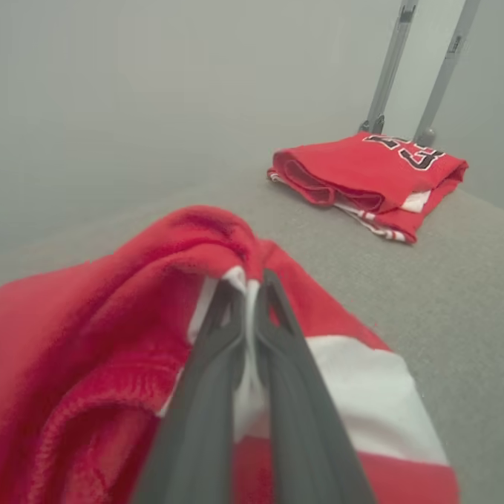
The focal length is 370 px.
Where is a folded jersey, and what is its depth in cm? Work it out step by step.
Pixel: (367, 173)
Edges: (287, 148), (438, 204)
Size in pixels = sqrt((438 - 287)^2 + (204 - 148)^2) = 161 px
Physical size: about 17.7 cm
Depth = focal length * physical size / size in pixels = 370 * 17.7 / 161 = 40.7 cm
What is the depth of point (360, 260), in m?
0.302
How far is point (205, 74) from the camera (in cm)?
59.9
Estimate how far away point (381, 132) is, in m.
1.040
